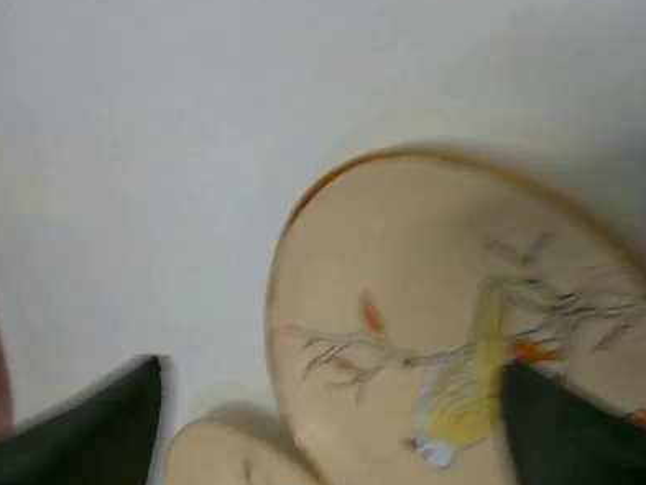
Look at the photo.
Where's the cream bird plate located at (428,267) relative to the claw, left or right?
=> Going by the photo, right.
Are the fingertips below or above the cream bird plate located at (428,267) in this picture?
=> In the picture, the fingertips are below the cream bird plate located at (428,267).
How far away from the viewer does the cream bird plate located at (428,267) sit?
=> Somewhere near 27.5 centimetres.
